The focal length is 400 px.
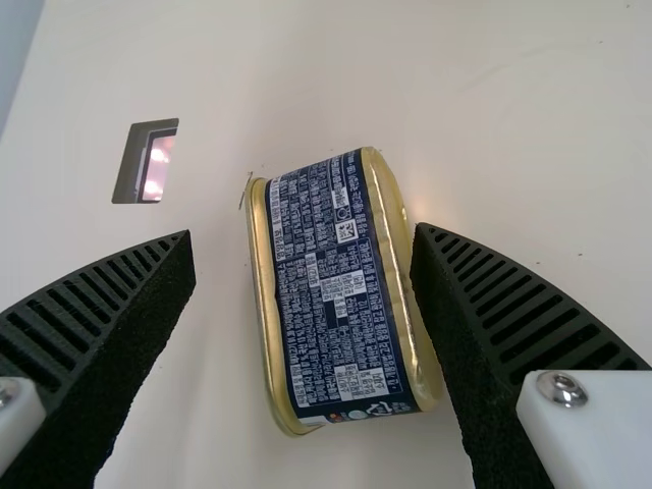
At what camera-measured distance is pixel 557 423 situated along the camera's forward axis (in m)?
0.06

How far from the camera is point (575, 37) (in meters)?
0.18

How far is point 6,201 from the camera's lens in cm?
32.5

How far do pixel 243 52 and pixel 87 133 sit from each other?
143 millimetres

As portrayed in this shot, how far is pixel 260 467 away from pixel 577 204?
0.19 m

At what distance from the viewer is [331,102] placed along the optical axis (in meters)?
0.22

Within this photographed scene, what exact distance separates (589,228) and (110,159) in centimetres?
29.5

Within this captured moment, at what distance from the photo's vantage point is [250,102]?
0.24 m

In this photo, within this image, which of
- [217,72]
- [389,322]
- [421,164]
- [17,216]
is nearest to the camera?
[389,322]

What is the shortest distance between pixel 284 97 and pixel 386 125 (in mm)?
68

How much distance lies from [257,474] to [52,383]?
0.15 m

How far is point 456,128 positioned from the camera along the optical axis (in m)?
0.20

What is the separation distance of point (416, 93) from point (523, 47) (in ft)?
0.18

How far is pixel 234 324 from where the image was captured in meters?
0.21

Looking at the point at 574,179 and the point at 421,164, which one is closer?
the point at 574,179

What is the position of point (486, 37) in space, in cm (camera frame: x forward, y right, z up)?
(20.0, 8.1, 10.2)

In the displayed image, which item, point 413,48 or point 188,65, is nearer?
point 413,48

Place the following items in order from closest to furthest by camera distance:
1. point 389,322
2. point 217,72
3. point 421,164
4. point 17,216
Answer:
point 389,322, point 421,164, point 217,72, point 17,216

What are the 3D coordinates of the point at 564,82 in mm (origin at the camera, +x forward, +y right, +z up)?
(182, 110, 72)

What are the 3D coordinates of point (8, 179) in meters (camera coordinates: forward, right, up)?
(0.331, -0.267, 0.049)

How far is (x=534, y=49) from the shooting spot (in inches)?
7.48

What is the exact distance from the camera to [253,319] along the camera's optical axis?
0.689 ft

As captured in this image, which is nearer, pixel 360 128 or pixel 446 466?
pixel 446 466
